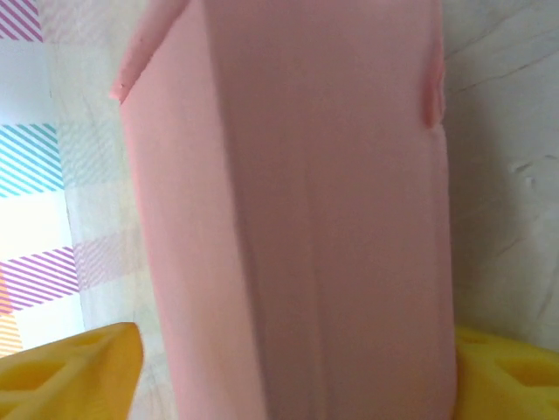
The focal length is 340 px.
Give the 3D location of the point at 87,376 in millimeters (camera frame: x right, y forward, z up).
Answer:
(-38, 69, -33)

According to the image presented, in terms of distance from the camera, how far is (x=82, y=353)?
0.237 feet

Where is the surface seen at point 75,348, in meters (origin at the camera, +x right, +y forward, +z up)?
(-0.044, 0.074, -0.030)

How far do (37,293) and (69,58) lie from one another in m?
0.346

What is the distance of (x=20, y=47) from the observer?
0.349m

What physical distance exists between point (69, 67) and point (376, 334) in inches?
13.50

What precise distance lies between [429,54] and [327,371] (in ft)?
0.184

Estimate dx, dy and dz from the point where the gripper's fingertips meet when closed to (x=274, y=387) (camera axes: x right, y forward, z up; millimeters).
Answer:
(-1, -37, 6)

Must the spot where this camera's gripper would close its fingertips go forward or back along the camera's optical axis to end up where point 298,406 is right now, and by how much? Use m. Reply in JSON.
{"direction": "back", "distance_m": 0.035}

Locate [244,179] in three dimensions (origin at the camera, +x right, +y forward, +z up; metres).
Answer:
(-0.004, 0.052, 0.005)

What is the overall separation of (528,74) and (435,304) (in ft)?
0.162

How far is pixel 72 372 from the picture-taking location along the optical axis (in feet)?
0.213

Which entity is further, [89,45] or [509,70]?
[89,45]

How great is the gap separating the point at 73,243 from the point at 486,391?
0.491m

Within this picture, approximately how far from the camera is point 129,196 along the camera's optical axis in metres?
0.253

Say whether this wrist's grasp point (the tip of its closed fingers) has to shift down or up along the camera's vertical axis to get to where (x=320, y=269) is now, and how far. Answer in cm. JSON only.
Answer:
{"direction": "up", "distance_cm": 2.6}

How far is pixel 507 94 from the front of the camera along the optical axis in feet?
0.234

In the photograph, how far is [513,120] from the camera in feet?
0.235

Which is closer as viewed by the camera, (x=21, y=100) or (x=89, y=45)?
(x=89, y=45)

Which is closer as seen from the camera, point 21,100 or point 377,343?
point 377,343

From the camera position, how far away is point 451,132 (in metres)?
0.081

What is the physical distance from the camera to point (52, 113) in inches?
15.45

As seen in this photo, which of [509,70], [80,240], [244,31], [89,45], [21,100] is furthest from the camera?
[80,240]

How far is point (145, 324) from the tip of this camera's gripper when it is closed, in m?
0.238

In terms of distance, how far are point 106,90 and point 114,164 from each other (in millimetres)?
54

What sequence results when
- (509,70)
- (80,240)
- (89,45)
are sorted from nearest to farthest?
(509,70) → (89,45) → (80,240)

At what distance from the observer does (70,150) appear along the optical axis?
1.163 feet
